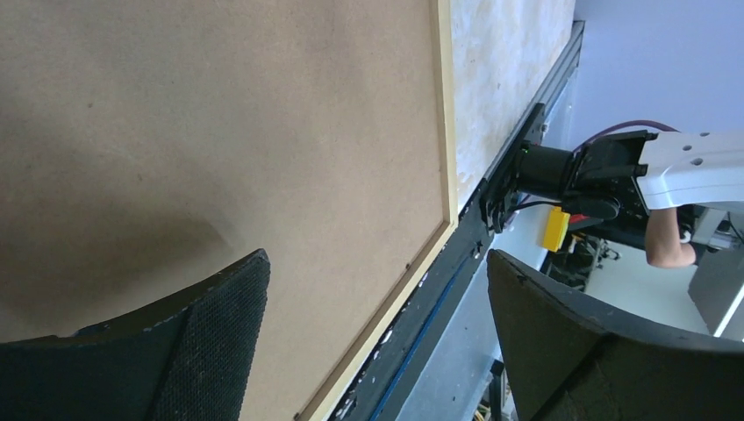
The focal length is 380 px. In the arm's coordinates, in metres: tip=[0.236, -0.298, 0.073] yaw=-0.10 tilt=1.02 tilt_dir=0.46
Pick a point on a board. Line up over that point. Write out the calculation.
Board: pixel (225, 127)
Going straight down, the gripper lands at: (278, 222)
Offset right in the image ≈ -0.020 m
Offset up in the image ≈ 0.048 m
Image right, in the arm's axes = (cos(yaw), sin(yaw)) = (cos(-0.10), sin(-0.10)) = (0.995, -0.100)
Image up, in the arm's axes = (-sin(yaw), cos(yaw)) = (0.100, 0.995)
Move = offset right × image right + offset up × image up = -0.020 × (0.995, -0.100) + 0.048 × (0.100, 0.995) = (-0.015, 0.050) m
Goal = tip + move = (0.236, -0.298) + (-0.015, 0.050) = (0.221, -0.248) m
Length of the move = √((-0.015)² + 0.050²) = 0.052 m
Lined up already (within 0.02 m)? 0.052 ≥ 0.02, so no
